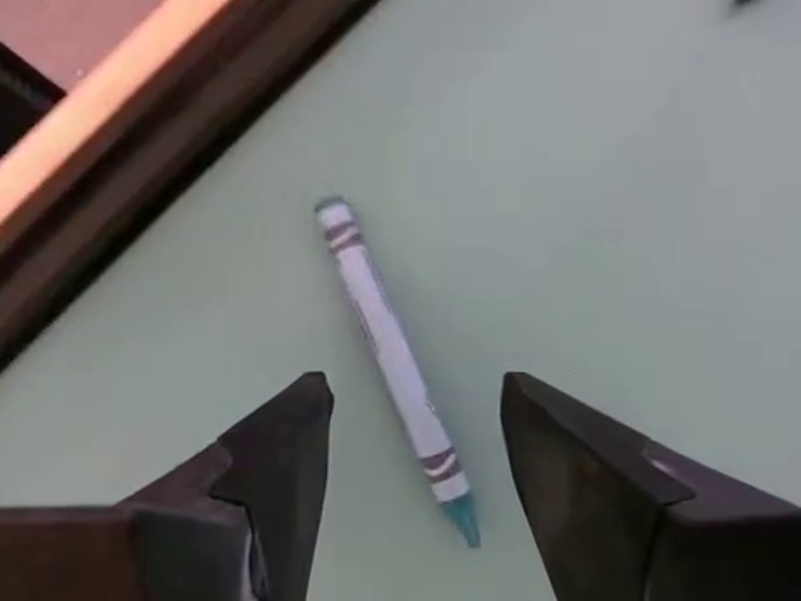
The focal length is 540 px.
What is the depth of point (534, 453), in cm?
8.9
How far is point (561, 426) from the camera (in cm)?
7.9
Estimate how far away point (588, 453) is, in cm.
7.2
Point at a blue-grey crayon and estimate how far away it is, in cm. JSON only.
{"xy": [392, 366], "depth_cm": 13.7}
